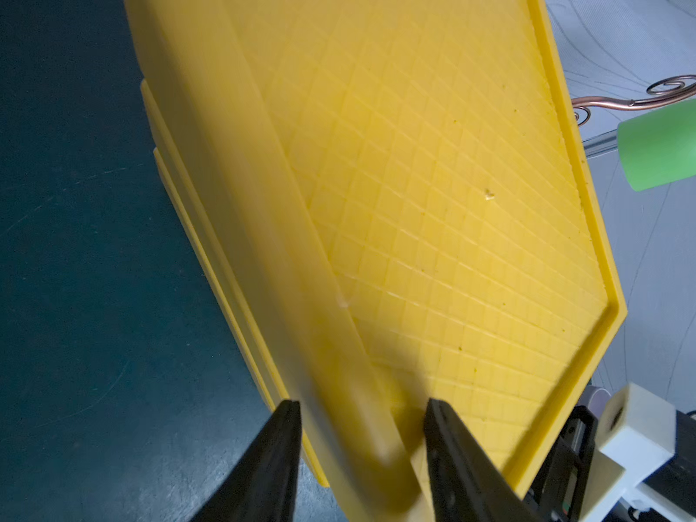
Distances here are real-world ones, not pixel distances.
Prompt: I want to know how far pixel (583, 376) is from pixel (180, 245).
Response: roughly 28.5 cm

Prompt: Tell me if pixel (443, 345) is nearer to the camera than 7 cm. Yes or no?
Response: No.

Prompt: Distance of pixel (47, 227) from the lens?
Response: Estimated at 21.9 cm.

